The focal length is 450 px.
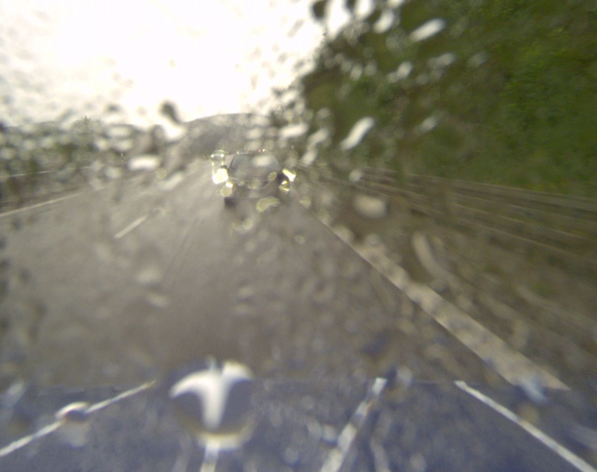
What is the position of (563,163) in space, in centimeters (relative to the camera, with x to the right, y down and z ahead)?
(482, -144, 913)

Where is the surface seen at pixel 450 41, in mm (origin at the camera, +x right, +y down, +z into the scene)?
(5548, -7291, 16791)

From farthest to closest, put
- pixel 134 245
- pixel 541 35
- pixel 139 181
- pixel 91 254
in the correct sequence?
pixel 139 181, pixel 541 35, pixel 134 245, pixel 91 254

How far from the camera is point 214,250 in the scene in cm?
718

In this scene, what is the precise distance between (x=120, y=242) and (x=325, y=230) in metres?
3.93

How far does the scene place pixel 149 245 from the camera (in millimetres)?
7746

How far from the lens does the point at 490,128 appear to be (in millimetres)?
11489

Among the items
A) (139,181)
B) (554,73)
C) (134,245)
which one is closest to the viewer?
(134,245)

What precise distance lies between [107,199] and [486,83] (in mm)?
12673

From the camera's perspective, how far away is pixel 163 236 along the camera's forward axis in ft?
28.0

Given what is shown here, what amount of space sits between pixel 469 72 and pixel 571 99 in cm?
503

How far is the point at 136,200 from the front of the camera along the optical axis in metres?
14.5

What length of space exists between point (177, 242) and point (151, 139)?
207ft

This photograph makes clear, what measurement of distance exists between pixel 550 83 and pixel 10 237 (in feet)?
38.3

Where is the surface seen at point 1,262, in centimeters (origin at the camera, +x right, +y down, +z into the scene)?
(-459, 44, 647)

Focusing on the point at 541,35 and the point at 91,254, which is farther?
the point at 541,35

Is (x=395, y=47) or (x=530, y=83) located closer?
(x=530, y=83)

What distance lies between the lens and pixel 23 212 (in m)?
12.1

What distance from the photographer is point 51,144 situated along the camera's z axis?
38.8m

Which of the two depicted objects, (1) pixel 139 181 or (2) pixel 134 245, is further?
(1) pixel 139 181

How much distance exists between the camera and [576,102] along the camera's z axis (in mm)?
10088

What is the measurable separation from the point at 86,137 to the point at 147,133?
28.5 m

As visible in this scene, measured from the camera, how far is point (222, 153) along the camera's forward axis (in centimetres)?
6167
